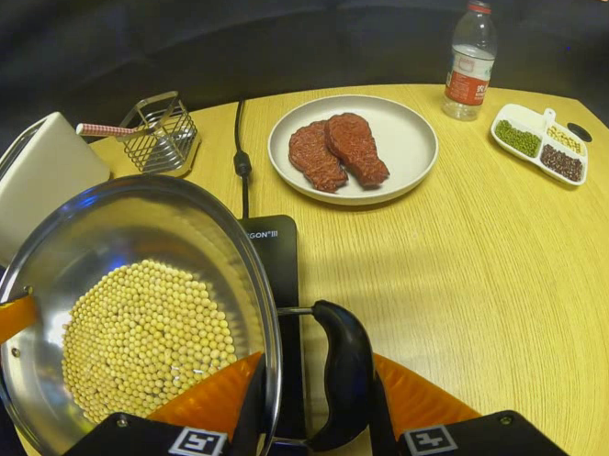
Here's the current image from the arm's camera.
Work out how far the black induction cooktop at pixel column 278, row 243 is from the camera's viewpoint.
The depth is 23.8 cm.

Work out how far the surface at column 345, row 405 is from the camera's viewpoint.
The depth is 9.5 cm.

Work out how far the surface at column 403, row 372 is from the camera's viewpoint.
The depth is 10.6 cm.

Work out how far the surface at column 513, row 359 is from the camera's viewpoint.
The depth is 19.5 cm.

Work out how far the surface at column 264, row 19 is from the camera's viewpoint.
The depth is 34.5 cm.

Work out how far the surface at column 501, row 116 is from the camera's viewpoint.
The depth is 35.7 cm.

